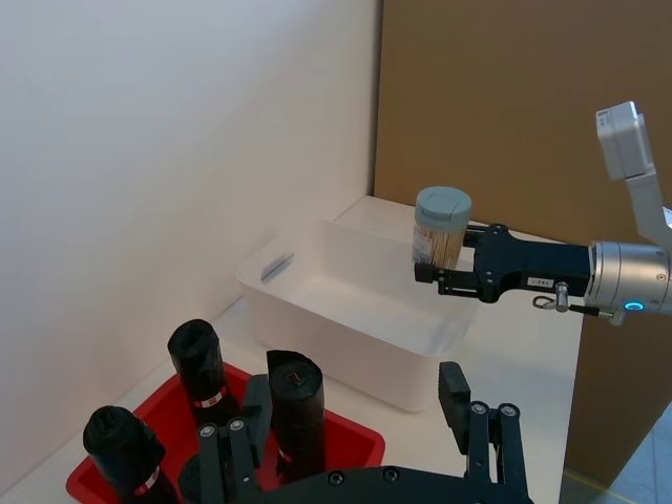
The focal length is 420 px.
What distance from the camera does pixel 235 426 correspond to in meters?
0.16

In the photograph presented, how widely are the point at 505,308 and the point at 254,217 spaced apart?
42.6 centimetres

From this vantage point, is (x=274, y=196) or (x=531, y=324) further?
(x=274, y=196)

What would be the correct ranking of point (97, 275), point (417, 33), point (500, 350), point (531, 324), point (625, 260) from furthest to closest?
point (417, 33)
point (531, 324)
point (500, 350)
point (97, 275)
point (625, 260)

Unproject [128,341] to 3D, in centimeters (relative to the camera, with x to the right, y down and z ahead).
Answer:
(-26.0, 11.9, 51.1)

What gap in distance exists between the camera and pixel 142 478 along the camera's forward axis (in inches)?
13.06

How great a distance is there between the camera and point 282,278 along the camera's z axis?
2.138 feet

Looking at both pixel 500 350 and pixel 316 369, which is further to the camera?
pixel 500 350

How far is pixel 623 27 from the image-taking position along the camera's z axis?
63.6 centimetres

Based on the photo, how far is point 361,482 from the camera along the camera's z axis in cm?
13.8

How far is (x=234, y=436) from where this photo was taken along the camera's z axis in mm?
157

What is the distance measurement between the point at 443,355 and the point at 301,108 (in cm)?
46.5

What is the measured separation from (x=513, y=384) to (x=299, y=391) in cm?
33.4

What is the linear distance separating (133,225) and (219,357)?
0.19m

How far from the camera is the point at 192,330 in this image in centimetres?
39.1

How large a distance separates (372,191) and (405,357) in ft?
2.07

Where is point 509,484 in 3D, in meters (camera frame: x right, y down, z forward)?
(0.058, 0.081, 0.139)

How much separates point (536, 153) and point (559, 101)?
99mm

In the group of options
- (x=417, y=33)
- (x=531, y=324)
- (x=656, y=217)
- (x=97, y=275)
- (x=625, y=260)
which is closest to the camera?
(x=656, y=217)

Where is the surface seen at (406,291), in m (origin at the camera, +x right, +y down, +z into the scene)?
(0.107, 0.070, 0.639)

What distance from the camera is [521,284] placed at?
1.230 ft

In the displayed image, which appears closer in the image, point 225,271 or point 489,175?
point 225,271

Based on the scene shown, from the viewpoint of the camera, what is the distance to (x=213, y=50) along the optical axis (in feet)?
1.65
